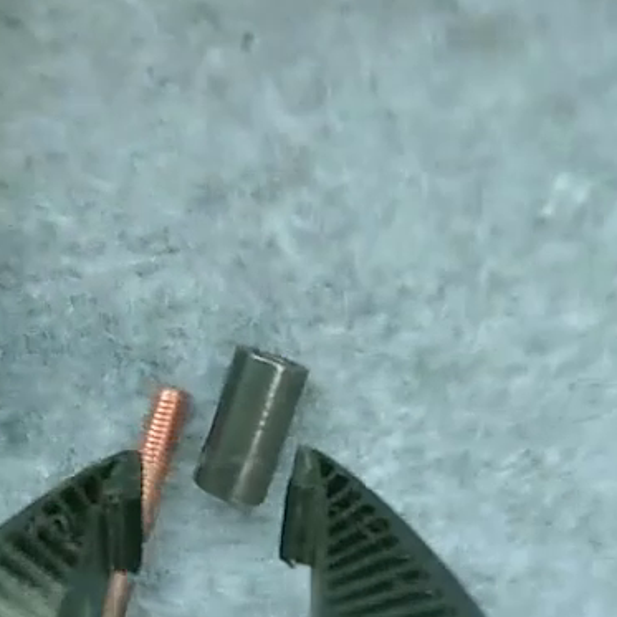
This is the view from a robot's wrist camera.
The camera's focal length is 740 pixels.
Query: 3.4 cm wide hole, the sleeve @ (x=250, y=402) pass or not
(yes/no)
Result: yes
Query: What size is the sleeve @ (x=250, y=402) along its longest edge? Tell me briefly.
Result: My estimate is 3.4 cm.
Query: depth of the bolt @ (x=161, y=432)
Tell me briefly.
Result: 18.1 cm, roughly.
